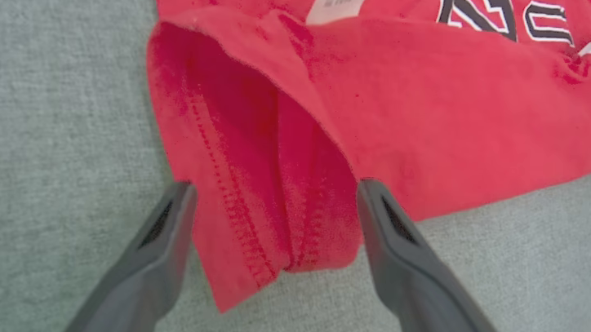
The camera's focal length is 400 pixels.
What's the distance to pixel <519, 230> from the camera position? Use centimetres. Digits only.

21.6

What's the depth of pixel <139, 109> in this frame? Use centimetres. Digits only.

11.3

What is the distance between the camera and pixel <58, 170>? Use centimetres. Digits only.

10.0

Is pixel <97, 196> farther from the camera than pixel <376, 68>? Answer yes or no.

no

